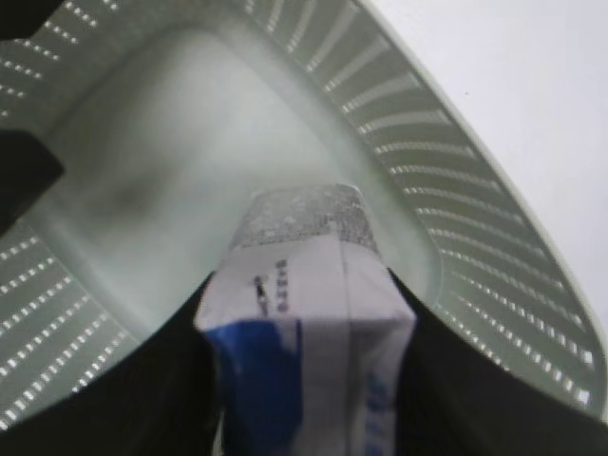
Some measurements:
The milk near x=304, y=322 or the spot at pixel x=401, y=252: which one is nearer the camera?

the milk near x=304, y=322

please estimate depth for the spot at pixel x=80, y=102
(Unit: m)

0.247 metres

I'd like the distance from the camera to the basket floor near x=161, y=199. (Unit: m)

0.260 metres

